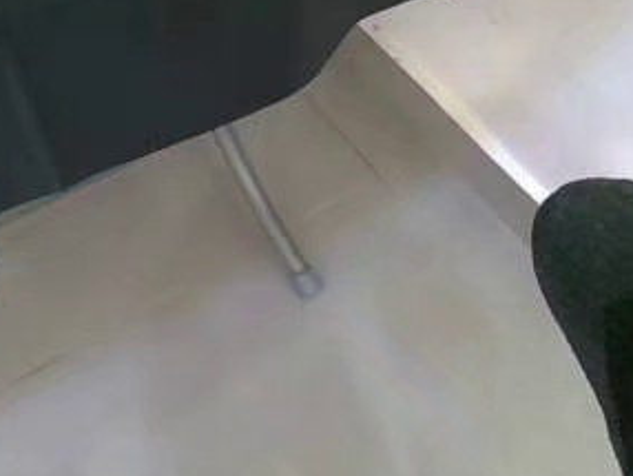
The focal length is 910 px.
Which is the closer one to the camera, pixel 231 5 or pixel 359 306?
pixel 231 5

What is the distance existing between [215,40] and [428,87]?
67.0cm

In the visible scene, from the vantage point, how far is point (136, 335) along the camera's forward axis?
35.27 inches

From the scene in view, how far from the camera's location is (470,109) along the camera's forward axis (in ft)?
3.088

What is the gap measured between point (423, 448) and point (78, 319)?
0.352 m

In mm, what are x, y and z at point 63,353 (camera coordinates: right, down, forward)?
(-250, 113, 881)

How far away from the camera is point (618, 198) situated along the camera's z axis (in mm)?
96

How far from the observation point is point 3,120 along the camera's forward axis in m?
0.270

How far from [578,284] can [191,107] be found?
0.236m

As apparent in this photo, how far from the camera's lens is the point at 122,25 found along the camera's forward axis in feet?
0.880

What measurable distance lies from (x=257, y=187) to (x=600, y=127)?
0.344 meters

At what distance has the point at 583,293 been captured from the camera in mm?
94

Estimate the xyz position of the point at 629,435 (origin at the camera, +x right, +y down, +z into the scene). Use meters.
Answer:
(0.028, 0.018, 0.089)

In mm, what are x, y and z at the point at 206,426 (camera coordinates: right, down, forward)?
(-105, 175, 864)

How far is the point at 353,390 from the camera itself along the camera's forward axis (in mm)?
890

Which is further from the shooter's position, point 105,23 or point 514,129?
point 514,129

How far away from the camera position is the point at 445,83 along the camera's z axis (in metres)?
0.948

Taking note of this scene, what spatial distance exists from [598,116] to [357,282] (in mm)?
282

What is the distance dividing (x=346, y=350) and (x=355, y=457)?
99 millimetres

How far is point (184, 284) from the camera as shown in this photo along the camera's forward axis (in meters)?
0.924

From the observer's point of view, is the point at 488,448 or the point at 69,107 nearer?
the point at 69,107
